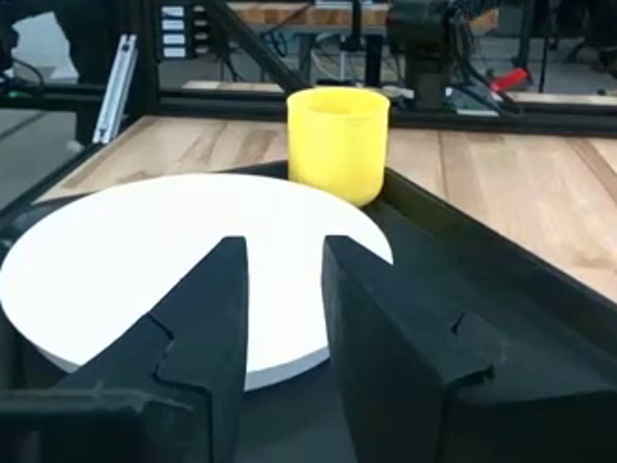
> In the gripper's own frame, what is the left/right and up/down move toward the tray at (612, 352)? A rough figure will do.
20 cm right; 16 cm down
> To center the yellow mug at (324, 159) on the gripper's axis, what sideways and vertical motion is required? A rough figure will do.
6 cm right; 12 cm down
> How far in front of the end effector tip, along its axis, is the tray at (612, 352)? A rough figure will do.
Roughly 19 cm
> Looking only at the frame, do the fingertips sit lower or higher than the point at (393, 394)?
Higher
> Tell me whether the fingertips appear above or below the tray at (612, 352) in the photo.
Above
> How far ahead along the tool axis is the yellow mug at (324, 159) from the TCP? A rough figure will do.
Roughly 39 cm
